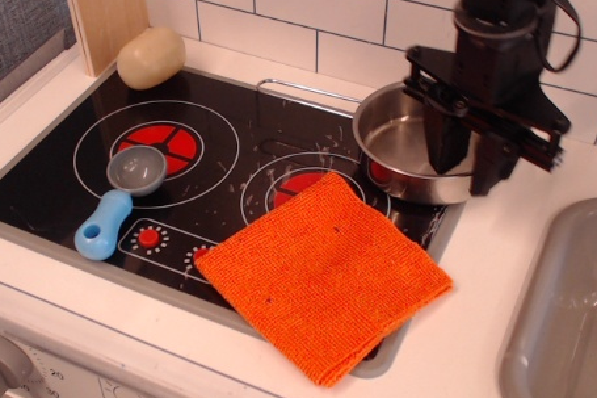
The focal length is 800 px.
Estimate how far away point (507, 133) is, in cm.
41.6
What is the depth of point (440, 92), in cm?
44.0
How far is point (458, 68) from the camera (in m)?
0.411
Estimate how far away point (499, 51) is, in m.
0.385
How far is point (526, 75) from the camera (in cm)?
41.7
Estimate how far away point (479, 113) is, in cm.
43.3
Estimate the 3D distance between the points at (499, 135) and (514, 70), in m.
0.034
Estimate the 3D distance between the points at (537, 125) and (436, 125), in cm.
6.3
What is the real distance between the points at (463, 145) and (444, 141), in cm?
2.6
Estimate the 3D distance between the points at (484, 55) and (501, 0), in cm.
3.2
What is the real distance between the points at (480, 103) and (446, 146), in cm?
4.9
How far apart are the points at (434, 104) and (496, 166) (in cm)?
4.8
